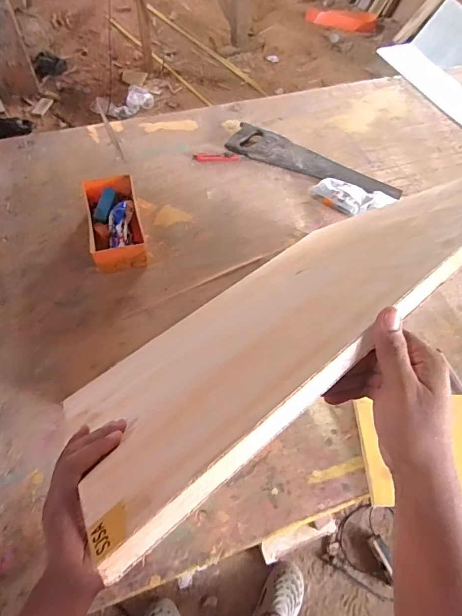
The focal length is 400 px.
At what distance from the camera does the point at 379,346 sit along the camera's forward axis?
31.9 cm

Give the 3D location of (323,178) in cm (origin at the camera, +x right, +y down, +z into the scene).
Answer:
(27.0, -38.1, 116.5)

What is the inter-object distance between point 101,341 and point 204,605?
102.5 centimetres

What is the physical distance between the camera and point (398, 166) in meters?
1.218

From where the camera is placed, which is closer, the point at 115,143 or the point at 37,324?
the point at 37,324

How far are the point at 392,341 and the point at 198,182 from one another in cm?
93.5

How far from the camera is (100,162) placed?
3.821 ft

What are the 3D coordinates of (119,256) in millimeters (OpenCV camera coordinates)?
(-257, -119, 915)

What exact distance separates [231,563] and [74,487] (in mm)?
1232

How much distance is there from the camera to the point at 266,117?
4.410 feet

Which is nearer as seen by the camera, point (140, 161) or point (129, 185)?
point (129, 185)

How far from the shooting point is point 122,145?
1.208 m

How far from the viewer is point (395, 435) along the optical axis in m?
0.305

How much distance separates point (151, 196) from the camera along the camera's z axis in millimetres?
1098

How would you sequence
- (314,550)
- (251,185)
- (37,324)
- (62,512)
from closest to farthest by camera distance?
1. (62,512)
2. (37,324)
3. (251,185)
4. (314,550)

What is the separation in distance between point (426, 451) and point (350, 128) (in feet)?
4.203

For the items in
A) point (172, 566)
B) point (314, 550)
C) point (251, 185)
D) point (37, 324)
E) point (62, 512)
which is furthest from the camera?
point (314, 550)

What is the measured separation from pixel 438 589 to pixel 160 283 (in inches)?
30.15

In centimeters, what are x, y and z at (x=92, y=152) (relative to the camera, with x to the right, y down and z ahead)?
(-41.0, -46.1, 118.7)

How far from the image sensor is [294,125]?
52.20 inches

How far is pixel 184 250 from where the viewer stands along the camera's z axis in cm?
100.1

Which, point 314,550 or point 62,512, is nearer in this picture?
point 62,512

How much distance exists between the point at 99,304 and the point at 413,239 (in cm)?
67.1
